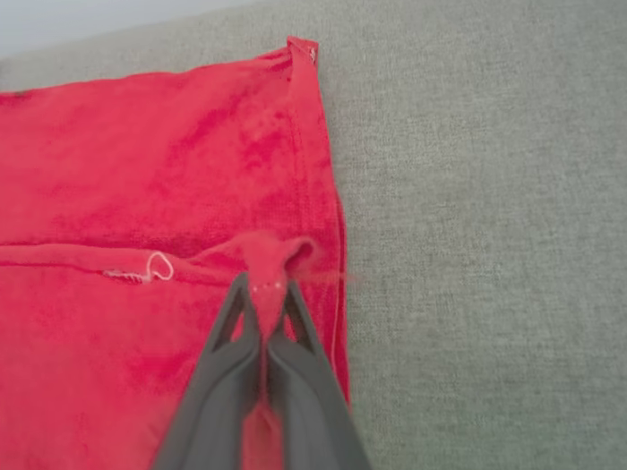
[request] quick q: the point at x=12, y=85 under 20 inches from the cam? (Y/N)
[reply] Y
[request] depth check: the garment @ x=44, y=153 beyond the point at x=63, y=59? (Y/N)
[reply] N
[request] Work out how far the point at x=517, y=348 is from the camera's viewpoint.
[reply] 17.8 centimetres
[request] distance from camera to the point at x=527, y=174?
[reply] 20.8 centimetres
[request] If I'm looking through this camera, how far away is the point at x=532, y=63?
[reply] 23.7 centimetres
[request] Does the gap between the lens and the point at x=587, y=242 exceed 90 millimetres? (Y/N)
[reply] Y
